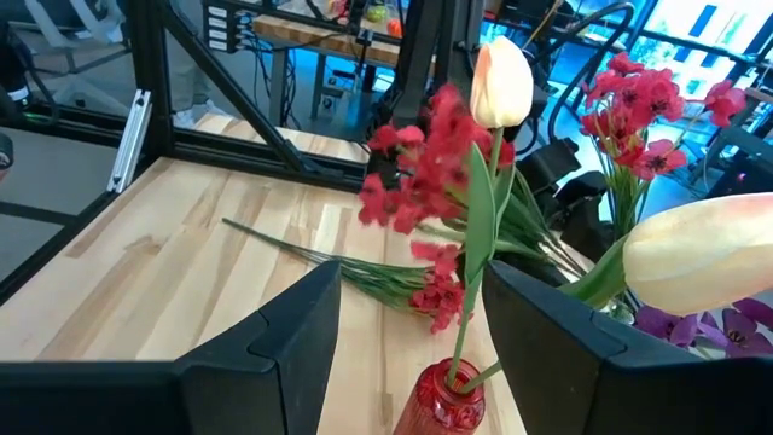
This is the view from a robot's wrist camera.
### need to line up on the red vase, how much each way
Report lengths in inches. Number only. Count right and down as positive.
(+1.1, +6.4)

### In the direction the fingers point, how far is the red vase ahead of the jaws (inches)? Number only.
4.1

